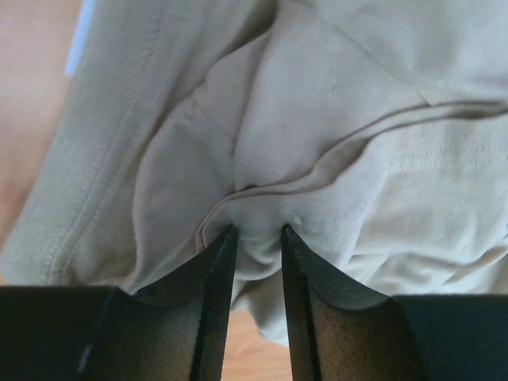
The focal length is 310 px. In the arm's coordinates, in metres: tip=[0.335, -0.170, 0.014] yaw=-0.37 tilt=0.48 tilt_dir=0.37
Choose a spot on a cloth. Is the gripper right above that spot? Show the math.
Cloth: at (344, 121)
Where the gripper would land: (255, 233)
Gap right in the image ≈ 0.044 m
Gap up in the image ≈ 0.050 m
Image right, in the arm's axes = (cos(yaw), sin(yaw)) = (cos(-0.37), sin(-0.37)) = (0.932, -0.362)
Image up, in the arm's axes = (-sin(yaw), cos(yaw)) = (0.362, 0.932)
Move = gap right · image right + gap up · image up = 0.044 · (0.932, -0.362) + 0.050 · (0.362, 0.932) = (0.059, 0.031) m
New position = tip + move = (0.335, -0.170) + (0.059, 0.031) = (0.394, -0.139) m
Distance to move = √(0.059² + 0.031²) = 0.067 m
Lined up (within 0.02 m)? 0.067 ≥ 0.02, so no
